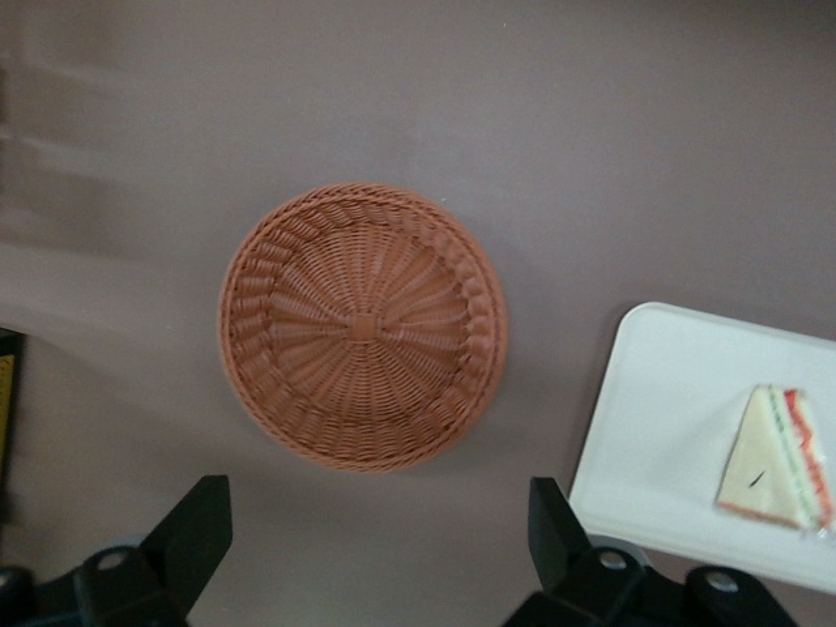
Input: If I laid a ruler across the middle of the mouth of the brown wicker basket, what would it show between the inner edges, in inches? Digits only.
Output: 10.8
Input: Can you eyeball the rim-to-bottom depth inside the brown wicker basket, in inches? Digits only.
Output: 1.9
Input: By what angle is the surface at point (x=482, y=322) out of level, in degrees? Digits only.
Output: 58
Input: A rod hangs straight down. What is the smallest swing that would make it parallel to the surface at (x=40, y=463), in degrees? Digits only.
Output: 90
